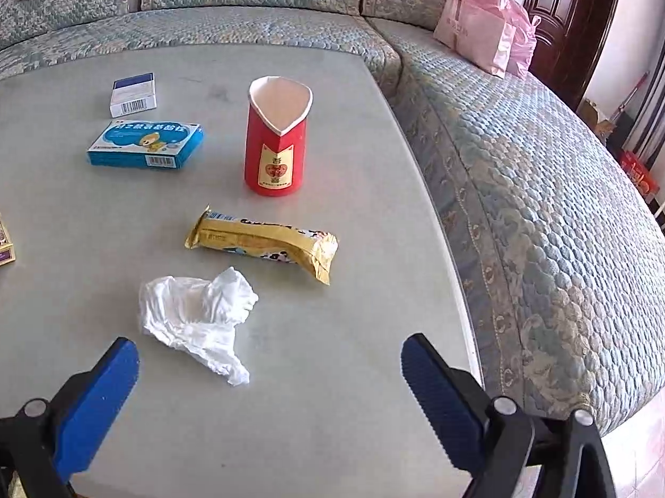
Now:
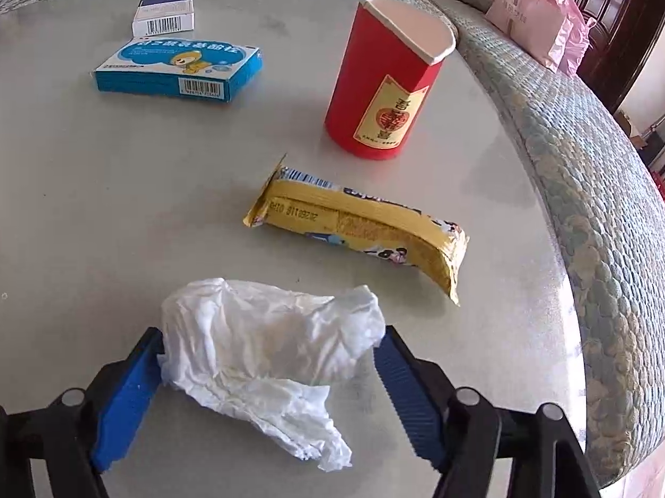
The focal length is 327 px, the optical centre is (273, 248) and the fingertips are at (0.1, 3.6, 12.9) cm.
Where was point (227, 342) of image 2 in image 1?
[171, 304]
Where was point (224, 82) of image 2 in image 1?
[174, 157]
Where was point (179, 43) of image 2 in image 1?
[144, 126]
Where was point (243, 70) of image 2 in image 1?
[188, 145]
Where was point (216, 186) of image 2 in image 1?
[169, 225]
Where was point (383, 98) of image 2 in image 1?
[265, 158]
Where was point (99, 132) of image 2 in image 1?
[95, 196]
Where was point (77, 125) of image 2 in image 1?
[79, 191]
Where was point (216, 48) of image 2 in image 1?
[169, 129]
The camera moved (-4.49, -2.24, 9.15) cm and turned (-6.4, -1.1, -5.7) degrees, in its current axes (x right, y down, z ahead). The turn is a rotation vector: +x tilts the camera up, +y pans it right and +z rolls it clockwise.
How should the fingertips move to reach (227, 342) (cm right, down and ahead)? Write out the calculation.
In image 1: (171, 304)
Lens distortion: small
Corrected for the turn = (171, 304) rotated by (6.4, 1.1, 5.7) degrees = (176, 257)
Disparity in y = 257 - 342 = -85 px
Pixels from centre = 257 - 248 = 9 px
Depth = (focal length * move down - pixels from centre * move ahead) / disparity = (327 * (-2.24) - 9 * 9.15) / (-85) = (-732.48 - 82.35) / (-85) = -814.83 / (-85) = 9.6 cm
Right of the camera ~ -1.4 cm
Down from the camera ~ 2.9 cm
Offset = (right, down, depth) - fingertips = (-1.4, 2.9, 9.6) - (0.1, 3.6, 12.9) = (-1.5, -0.7, -3.3) cm
Between the fingers? maybe
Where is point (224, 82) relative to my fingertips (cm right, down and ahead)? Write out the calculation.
In image 1: (174, 157)
Lens distortion: too large to triangulate
Estimated depth ~ 17.8 cm
Right of the camera ~ -3.0 cm
Down from the camera ~ -10.0 cm
Offset = (right, down, depth) - fingertips = (-3.0, -10.0, 17.8) - (0.1, 3.6, 12.9) = (-3.1, -13.6, 4.9) cm
Between the fingers? no
